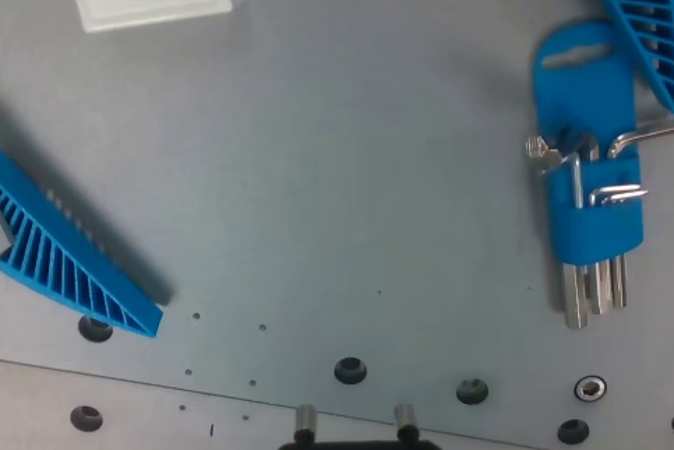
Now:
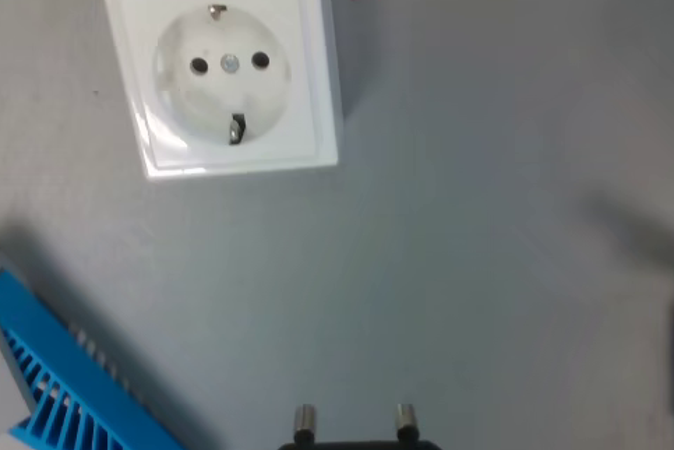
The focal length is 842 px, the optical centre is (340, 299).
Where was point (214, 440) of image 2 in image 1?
[167, 285]
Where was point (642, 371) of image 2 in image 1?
[508, 198]
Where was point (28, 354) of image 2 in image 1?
[5, 195]
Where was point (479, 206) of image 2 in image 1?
[360, 60]
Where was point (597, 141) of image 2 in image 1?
[447, 0]
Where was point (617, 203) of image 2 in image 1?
[469, 52]
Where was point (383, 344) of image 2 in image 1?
[296, 188]
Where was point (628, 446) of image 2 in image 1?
[505, 267]
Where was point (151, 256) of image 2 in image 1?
[101, 120]
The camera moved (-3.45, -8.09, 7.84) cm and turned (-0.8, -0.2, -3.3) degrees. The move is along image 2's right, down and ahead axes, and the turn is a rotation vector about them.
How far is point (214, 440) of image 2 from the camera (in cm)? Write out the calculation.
Match in image 1: (167, 285)
Lens distortion: small
With the camera's turn undone = (167, 285) rotated by (0.8, 0.2, 3.3) degrees = (171, 263)
Shift in y = 263 - 440 = -177 px
Pixels from centre = 263 - 299 = -36 px
Depth = (focal length * move down - pixels from centre * move ahead) / shift = (842 * (-8.09) - (-36) * 7.84) / (-177) = (-6811.78 - (-282.24)) / (-177) = -6529.54 / (-177) = 36.9 cm
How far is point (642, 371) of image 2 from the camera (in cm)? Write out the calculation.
Match in image 1: (508, 198)
Lens distortion: small
With the camera's turn undone = (508, 198) rotated by (0.8, 0.2, 3.3) degrees = (517, 196)
Shift in y = 196 - 371 = -175 px
Pixels from centre = 196 - 299 = -103 px
Depth = (focal length * move down - pixels from centre * move ahead) / shift = (842 * (-8.09) - (-103) * 7.84) / (-175) = (-6811.78 - (-807.52)) / (-175) = -6004.26 / (-175) = 34.3 cm
